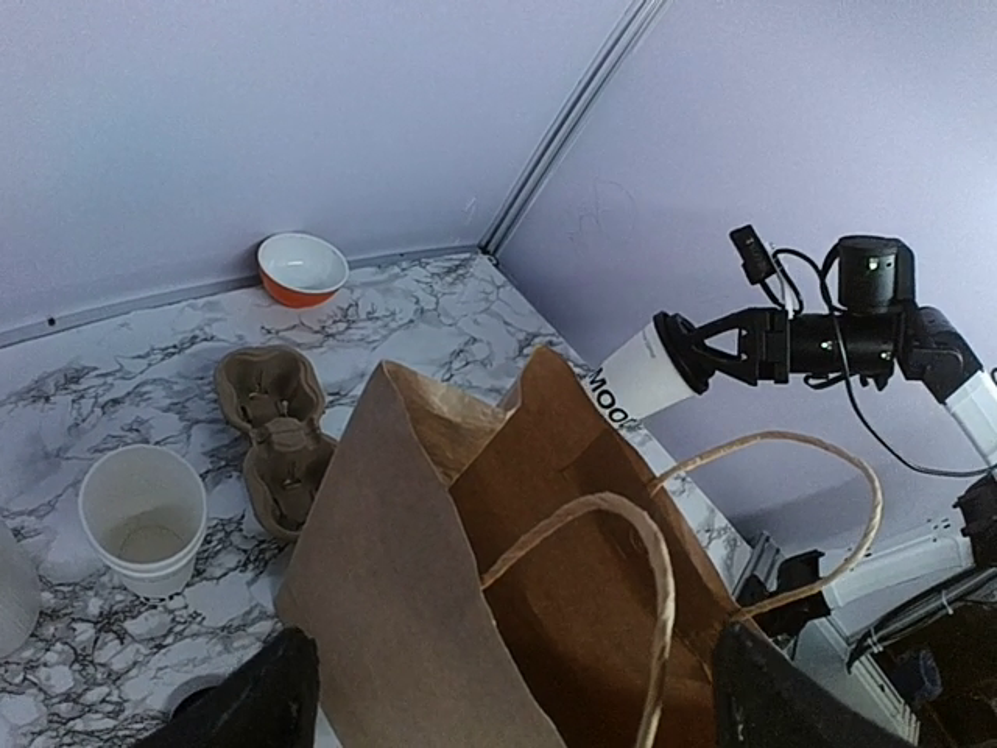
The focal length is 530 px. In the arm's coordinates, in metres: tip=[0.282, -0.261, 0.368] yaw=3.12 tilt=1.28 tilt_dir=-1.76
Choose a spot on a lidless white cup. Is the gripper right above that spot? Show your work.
Lidless white cup: pixel (144, 502)
Spot straight below the gripper: below the picture
Offset right in the picture ≈ -0.155 m
Offset up in the picture ≈ 0.145 m
Picture right, in the arm's axes = (cos(yaw), sin(yaw)) = (cos(3.12), sin(3.12)) = (-1.000, 0.022)
Picture up, in the arm's axes = (-sin(yaw), cos(yaw)) = (-0.022, -1.000)
Move = offset right × picture right + offset up × picture up = -0.155 × (-1.000, 0.022) + 0.145 × (-0.022, -1.000) = (0.152, -0.148) m
Target = tip + move = (0.282, -0.261) + (0.152, -0.148) = (0.434, -0.409) m
Length of the move = √(0.152² + (-0.148)²) = 0.212 m
Lined up (within 0.02 m)? 0.212 ≥ 0.02, so no
